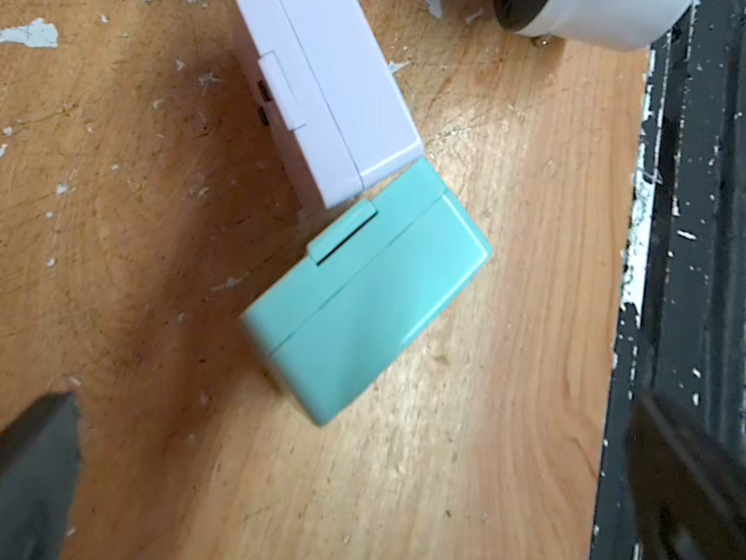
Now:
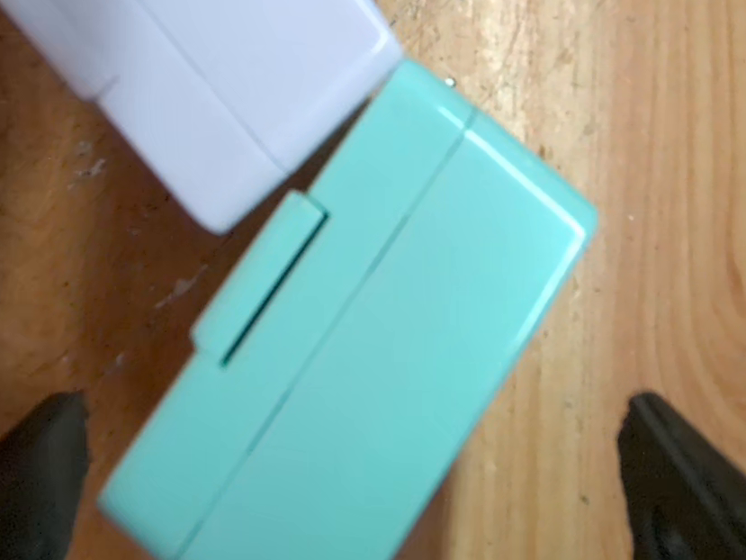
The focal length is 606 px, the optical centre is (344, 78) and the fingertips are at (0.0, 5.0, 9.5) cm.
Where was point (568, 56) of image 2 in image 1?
[488, 213]
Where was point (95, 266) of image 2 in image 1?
[184, 251]
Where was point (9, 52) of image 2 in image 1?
[174, 109]
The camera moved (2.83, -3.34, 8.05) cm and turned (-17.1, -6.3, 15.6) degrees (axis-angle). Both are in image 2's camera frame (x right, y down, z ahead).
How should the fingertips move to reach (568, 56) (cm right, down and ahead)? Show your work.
In image 1: (488, 213)
Lens distortion: small, but non-square pixels can throw off triangulation
Depth ~ 13.5 cm
Right of the camera = (x - centre x) * depth / focal length = (568 - 344) * 13.5 / 606 = 5.0 cm
Down from the camera = (y - centre y) * depth / focal length = (56 - 78) * 13.5 / 606 = -0.5 cm
From the fingertips = (right, down, depth) - fingertips = (5.0, -0.5, 13.5) - (0.0, 5.0, 9.5) = (5.0, -5.5, 4.0) cm
Would closing now pinch that exact spot? no
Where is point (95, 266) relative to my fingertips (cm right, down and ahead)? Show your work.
In image 1: (184, 251)
Lens distortion: small
With the camera's turn undone = (184, 251) rotated by (17.1, 6.3, -15.6) degrees = (284, 91)
Shift in x = 284 - 95 = 189 px
Pixels from centre = 284 - 344 = -60 px
Depth = (focal length * move right - pixels from centre * move ahead) / shift = (606 * 2.83 - (-60) * 8.05) / 189 = (1714.98 - (-483)) / 189 = 2197.98 / 189 = 11.6 cm
Right of the camera ~ -4.8 cm
Down from the camera ~ 3.4 cm
From the fingertips = (right, down, depth) - fingertips = (-4.8, 3.4, 11.6) - (0.0, 5.0, 9.5) = (-4.8, -1.6, 2.1) cm
Would closing now pinch that exact spot? no
